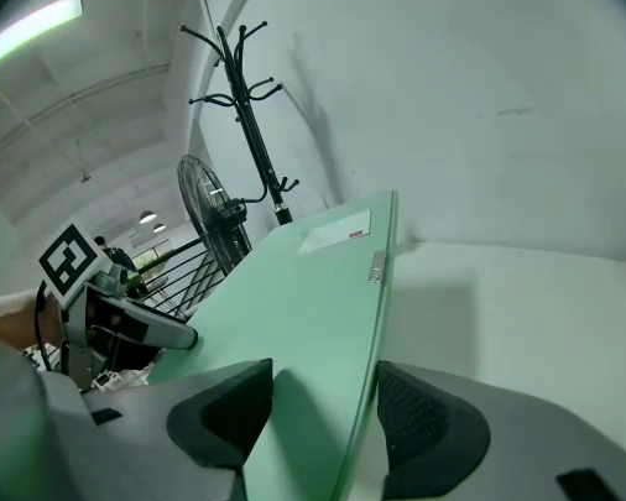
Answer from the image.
- distance from the surface at (212, 119) to the surface at (455, 278): 1.89 m
- the surface at (188, 285) z-depth: 3.33 m
- depth at the surface at (188, 281): 3.36 m
